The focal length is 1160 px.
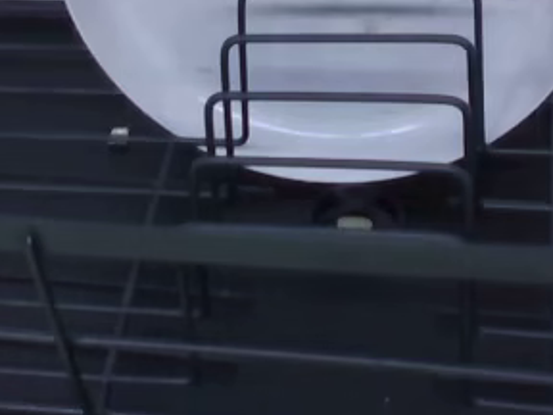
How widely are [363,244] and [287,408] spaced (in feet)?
0.384

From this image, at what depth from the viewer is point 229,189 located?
0.445m

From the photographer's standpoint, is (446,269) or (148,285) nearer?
(446,269)

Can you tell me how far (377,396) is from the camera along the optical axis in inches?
14.95

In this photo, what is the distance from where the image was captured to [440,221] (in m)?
0.432

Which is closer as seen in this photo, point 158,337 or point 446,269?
point 446,269

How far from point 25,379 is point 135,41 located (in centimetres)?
12.6

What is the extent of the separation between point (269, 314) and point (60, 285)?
0.261 ft

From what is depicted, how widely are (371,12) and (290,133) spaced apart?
5.7 centimetres

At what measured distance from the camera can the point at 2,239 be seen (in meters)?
0.290

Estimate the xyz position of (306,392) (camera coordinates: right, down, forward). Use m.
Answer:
(0.010, 0.061, 0.382)

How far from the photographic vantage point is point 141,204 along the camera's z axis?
0.451 metres

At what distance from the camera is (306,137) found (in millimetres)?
437

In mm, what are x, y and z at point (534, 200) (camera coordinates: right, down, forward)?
(95, -2, 436)

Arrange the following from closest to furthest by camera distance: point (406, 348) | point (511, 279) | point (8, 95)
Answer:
point (511, 279)
point (406, 348)
point (8, 95)

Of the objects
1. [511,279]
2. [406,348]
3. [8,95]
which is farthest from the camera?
[8,95]

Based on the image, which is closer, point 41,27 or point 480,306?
point 480,306

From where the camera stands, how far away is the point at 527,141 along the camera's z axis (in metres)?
0.457

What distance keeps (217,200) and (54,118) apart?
0.306 feet

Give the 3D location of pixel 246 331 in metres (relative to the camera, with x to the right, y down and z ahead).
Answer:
(-0.010, 0.043, 0.402)

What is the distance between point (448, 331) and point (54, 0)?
0.850 feet

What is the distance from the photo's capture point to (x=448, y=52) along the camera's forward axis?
1.349 ft

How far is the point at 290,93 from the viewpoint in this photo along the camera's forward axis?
16.52 inches
